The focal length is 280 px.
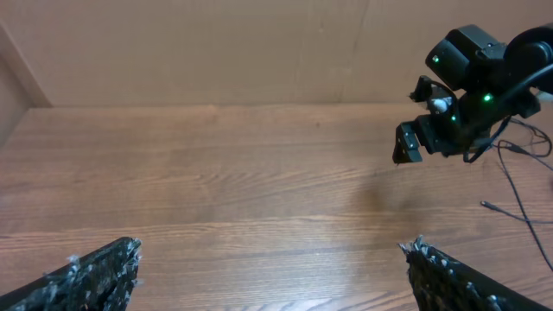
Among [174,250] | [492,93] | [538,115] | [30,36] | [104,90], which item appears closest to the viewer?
[492,93]

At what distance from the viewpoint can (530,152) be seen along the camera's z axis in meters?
0.771

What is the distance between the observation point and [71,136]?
702mm

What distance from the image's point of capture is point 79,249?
0.518 m

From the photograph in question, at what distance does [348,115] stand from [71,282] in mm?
817

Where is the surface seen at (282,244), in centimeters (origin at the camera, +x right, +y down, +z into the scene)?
(0.9, 17.4, 55.1)

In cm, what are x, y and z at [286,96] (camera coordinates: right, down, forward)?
(2.6, -17.7, 82.8)

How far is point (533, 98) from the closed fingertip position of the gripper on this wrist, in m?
0.407

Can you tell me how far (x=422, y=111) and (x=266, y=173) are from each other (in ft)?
1.782

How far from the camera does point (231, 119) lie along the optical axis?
0.781 m

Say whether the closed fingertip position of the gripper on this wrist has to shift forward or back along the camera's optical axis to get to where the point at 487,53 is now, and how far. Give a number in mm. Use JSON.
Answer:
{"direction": "forward", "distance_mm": 254}

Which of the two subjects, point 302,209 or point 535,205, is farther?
point 535,205

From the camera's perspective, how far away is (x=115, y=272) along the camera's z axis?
80 millimetres

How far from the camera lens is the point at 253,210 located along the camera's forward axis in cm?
59.8

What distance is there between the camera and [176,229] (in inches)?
21.90

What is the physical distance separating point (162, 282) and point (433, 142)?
1.664 feet

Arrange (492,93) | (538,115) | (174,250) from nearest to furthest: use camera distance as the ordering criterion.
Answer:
(492,93) < (174,250) < (538,115)

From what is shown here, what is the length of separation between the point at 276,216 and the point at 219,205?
12.6cm

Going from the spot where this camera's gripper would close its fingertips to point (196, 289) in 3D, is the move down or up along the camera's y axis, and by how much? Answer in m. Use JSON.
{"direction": "down", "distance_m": 0.198}

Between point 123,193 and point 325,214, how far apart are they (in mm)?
438

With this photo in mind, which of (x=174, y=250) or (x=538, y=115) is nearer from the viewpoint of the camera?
(x=174, y=250)

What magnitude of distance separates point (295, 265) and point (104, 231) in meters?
0.376

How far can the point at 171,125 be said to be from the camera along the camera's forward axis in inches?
29.52

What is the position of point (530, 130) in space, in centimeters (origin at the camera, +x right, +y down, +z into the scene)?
(76.2, -7.9, 83.7)

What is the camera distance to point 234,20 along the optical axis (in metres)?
0.653

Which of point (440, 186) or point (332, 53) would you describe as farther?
point (332, 53)

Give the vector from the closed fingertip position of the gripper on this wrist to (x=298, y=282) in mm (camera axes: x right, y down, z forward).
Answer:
(39, 194, 412)
